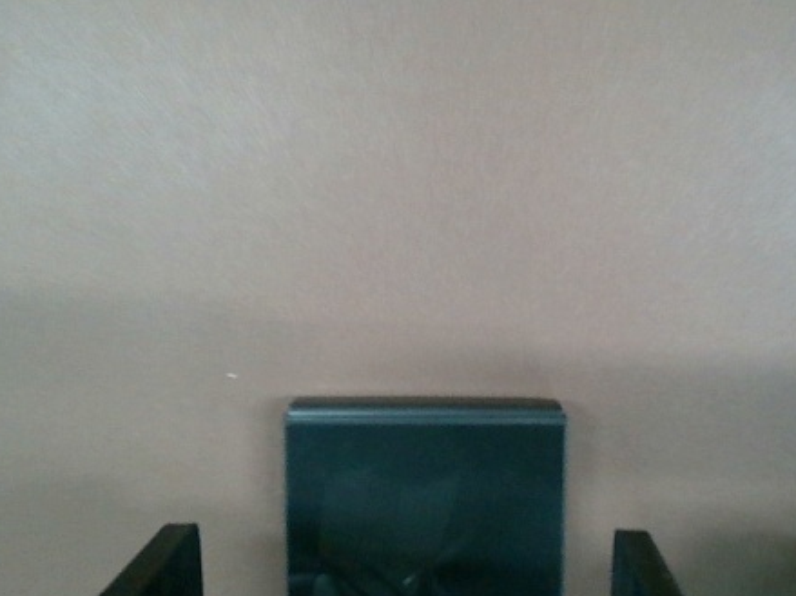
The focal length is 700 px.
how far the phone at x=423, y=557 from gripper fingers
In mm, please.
around 24 mm
